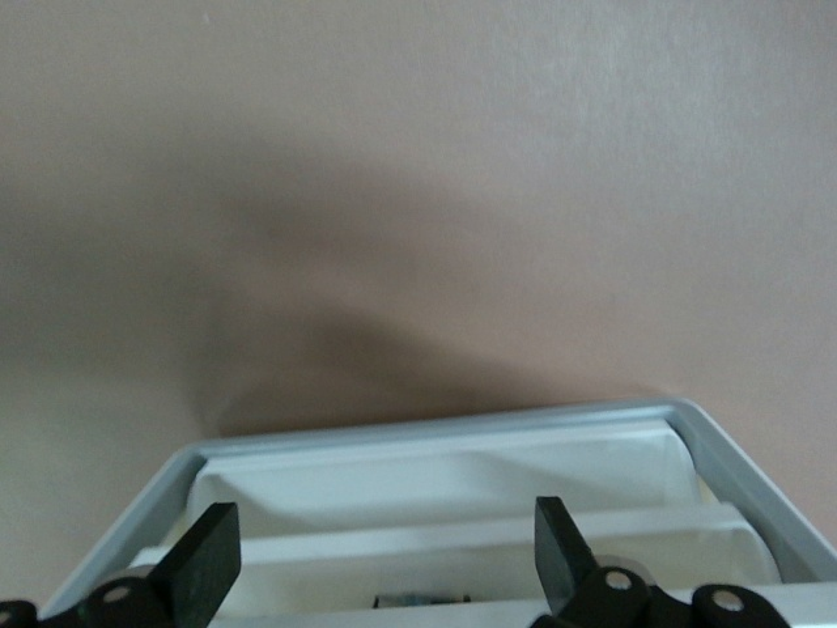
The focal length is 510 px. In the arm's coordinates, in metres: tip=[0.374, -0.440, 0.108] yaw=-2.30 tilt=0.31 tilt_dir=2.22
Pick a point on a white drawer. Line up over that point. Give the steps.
White drawer: at (457, 479)
Spot straight below the gripper: (415, 354)
Error right in the picture ≈ 0.022 m
Error up in the picture ≈ -0.058 m
Picture right, in the arm's axes = (cos(yaw), sin(yaw)) = (cos(-2.30), sin(-2.30)) = (-0.666, -0.746)
Picture up, in the arm's axes = (-sin(yaw), cos(yaw)) = (0.746, -0.666)
Move = error right * picture right + error up * picture up = 0.022 * (-0.666, -0.746) + (-0.058) * (0.746, -0.666) = (-0.058, 0.022) m
Goal = tip + move = (0.374, -0.440) + (-0.058, 0.022) = (0.316, -0.418) m
Length of the move = sqrt((-0.058)^2 + 0.022^2) = 0.062 m
Lined up before the move (within 0.02 m)? 0.062 >= 0.02, so no
